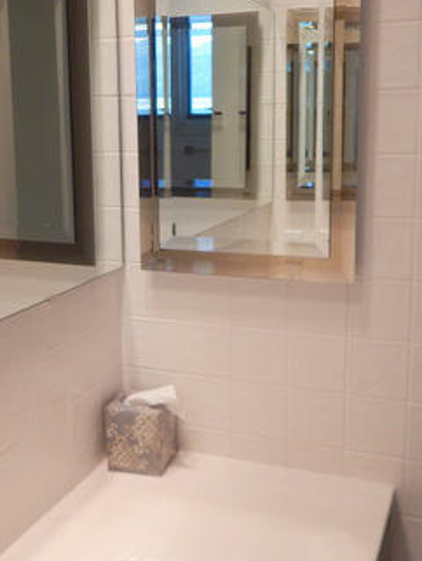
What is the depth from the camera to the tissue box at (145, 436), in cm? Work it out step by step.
Edge pixels: (139, 401), (139, 474)
True span across the line of sight: about 14.5 cm
Span in pixels = 474 - 401 = 73 px
Focal length: about 710 px
Depth = focal length * true span / span in pixels = 710 * 14.5 / 73 = 141.0 cm
